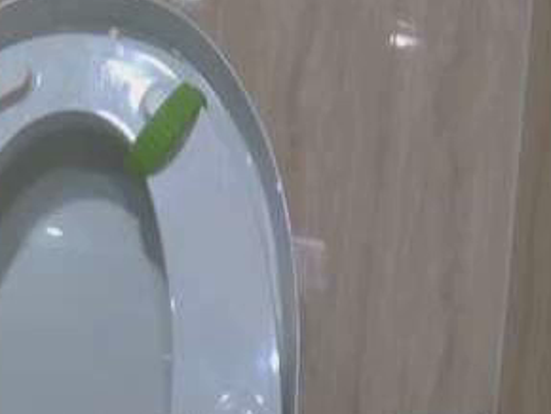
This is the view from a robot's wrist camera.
> Can you tell how far pixel [322, 384] is from the camera? Tell me briefly.
Looks like 768 mm.
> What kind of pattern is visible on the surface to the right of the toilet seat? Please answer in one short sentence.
The surface has a streaked, wood-grain-like pattern.
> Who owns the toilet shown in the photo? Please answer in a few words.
Cannot be determined from the photo.
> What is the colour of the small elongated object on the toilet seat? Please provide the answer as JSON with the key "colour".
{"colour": "green"}
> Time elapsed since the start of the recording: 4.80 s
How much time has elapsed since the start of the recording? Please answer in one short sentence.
The elapsed time is 4.80 s.
